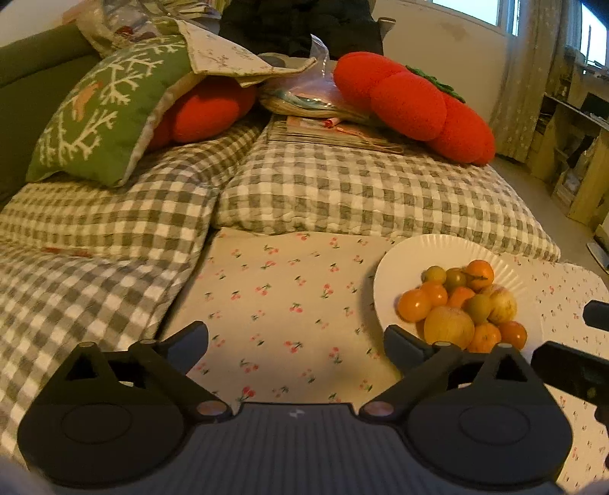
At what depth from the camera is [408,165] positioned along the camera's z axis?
16.19 inches

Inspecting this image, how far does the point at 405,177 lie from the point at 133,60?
0.464 m

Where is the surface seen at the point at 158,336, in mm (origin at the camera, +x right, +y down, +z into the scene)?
(-142, 78, 264)

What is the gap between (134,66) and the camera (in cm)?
30.0

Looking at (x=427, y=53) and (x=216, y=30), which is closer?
(x=216, y=30)

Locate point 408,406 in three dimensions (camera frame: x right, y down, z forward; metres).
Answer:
(0.027, 0.035, 0.058)

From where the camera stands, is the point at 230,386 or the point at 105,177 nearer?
the point at 230,386

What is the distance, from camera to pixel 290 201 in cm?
35.9

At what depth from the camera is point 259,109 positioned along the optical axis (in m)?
0.612

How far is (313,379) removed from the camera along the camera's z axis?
24.2 cm

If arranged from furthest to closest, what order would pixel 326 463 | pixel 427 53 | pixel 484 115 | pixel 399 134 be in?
pixel 484 115
pixel 427 53
pixel 399 134
pixel 326 463

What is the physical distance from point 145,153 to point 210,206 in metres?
0.211

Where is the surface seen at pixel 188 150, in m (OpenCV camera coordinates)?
(-0.175, -0.179, 0.414)

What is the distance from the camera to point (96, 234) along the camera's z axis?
31.1 cm

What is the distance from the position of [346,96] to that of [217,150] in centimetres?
25.3

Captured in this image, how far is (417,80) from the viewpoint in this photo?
379 mm

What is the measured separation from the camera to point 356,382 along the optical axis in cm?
23.9

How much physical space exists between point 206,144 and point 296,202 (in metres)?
0.220

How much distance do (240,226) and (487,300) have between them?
31.4 centimetres

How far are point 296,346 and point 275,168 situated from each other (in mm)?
240

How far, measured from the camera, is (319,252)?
0.352 meters

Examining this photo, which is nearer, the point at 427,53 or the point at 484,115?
the point at 427,53

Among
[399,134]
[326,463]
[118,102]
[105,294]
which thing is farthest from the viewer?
[399,134]
